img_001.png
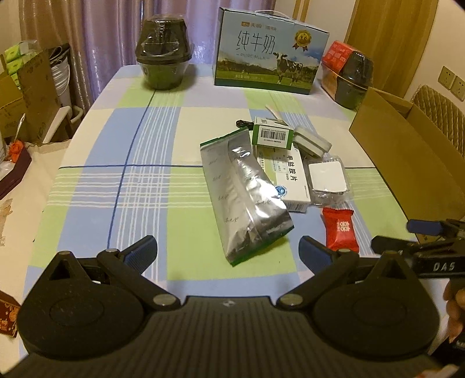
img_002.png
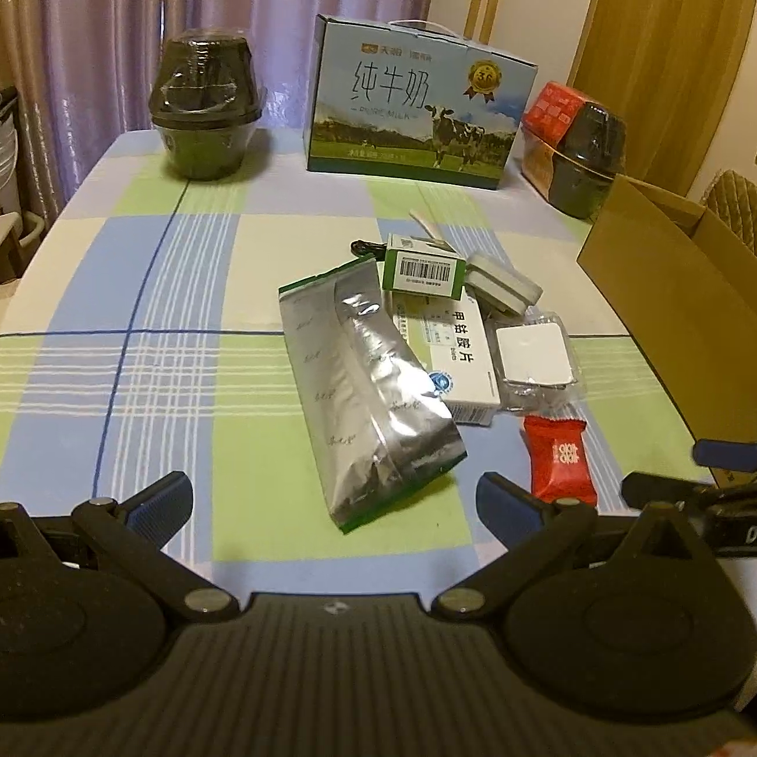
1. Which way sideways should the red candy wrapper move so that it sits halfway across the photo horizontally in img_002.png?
Left
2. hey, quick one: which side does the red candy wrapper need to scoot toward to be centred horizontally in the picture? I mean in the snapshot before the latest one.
Left
